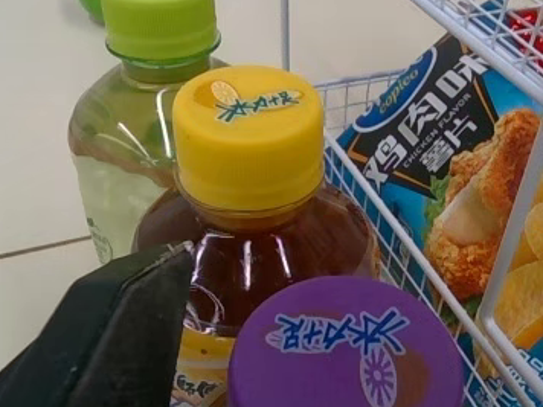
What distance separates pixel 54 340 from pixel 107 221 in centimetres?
12.4

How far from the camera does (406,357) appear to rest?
0.072 metres

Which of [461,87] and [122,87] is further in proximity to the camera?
[461,87]

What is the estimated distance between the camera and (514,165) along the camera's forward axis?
0.676 feet

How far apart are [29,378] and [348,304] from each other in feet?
0.125

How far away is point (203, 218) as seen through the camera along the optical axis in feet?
0.419

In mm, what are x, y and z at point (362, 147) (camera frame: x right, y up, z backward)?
(42, 26, -275)

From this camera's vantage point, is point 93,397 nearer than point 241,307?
Yes

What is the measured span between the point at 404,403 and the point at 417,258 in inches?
6.29

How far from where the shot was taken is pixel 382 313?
7.8 cm

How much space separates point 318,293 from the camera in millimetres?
81

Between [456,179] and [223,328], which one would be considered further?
[456,179]

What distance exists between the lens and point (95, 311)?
0.249 feet

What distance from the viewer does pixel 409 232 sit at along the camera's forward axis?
234 mm

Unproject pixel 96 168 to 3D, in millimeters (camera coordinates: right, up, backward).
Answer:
(-50, 10, -182)

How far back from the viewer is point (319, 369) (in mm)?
71

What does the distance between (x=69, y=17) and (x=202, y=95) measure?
17.44 inches

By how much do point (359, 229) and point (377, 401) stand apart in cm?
7.4

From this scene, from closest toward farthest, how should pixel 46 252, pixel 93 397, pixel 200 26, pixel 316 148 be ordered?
pixel 93 397
pixel 316 148
pixel 200 26
pixel 46 252

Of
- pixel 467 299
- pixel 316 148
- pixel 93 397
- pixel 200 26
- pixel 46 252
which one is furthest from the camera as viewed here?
pixel 46 252

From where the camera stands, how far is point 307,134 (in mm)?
114

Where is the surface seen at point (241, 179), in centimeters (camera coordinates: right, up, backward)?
(-0.5, 0.5, -11.4)

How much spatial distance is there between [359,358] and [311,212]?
2.44 inches
